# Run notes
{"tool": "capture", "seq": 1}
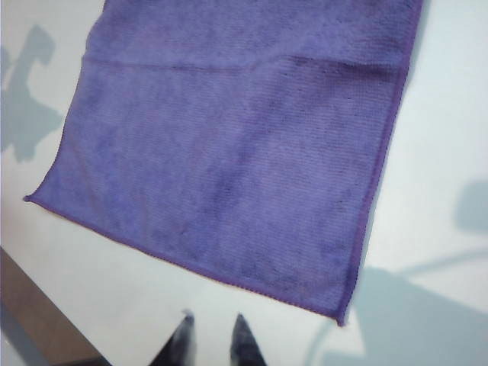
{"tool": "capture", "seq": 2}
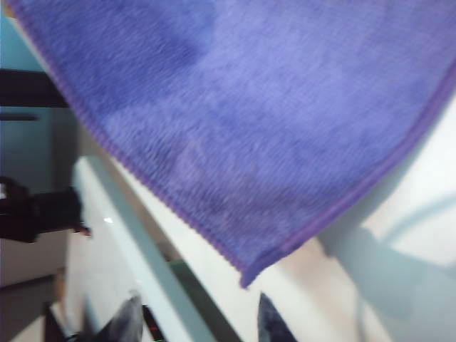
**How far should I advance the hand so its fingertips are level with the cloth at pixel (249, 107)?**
7.5 cm

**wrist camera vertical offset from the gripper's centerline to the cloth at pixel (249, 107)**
3.1 cm up

